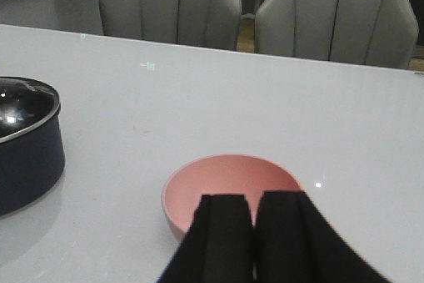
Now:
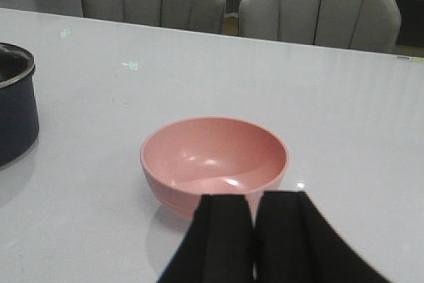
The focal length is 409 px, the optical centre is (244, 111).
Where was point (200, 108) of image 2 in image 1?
[217, 135]
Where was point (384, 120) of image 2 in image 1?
[399, 146]
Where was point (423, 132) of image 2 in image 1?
out of view
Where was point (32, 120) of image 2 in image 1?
[59, 156]
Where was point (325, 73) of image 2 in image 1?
[340, 94]
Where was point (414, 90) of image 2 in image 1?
out of view
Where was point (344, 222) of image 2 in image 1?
hidden
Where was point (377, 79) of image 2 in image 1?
[393, 100]
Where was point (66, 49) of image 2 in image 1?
[87, 72]
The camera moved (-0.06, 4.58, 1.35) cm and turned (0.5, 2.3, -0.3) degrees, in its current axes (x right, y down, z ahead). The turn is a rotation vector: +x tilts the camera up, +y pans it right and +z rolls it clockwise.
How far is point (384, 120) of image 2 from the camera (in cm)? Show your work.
In image 1: (399, 146)
Lens distortion: small
Without the rotation = (399, 146) rotated by (-0.5, -2.3, 0.3) degrees = (380, 150)
Shift in y = 150 - 120 = 30 px
Pixels from centre = 150 - 111 = 39 px
Depth = (focal length * move down - pixels from centre * move ahead) / shift = (409 * 4.58 - 39 * 1.35) / 30 = (1873.22 - 52.65) / 30 = 1820.57 / 30 = 60.7 cm
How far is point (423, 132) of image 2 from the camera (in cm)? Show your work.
In image 1: out of view, so can't triangulate
Depth by eye ~ 57.8 cm
